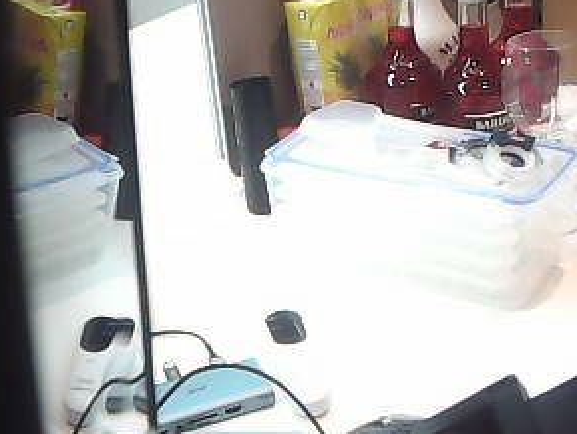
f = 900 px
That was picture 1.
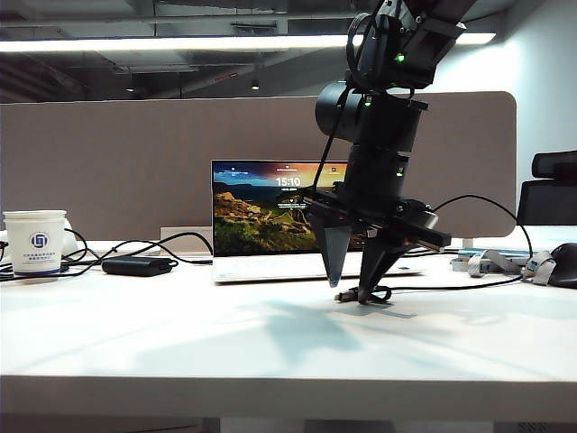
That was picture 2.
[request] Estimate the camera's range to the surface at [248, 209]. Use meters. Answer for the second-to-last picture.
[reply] Around 1.087 m
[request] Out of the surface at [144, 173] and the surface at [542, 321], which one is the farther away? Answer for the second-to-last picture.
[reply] The surface at [144, 173]
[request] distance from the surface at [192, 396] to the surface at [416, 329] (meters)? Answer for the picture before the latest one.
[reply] Around 0.218 m
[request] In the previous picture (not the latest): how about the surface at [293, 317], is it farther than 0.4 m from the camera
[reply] Yep
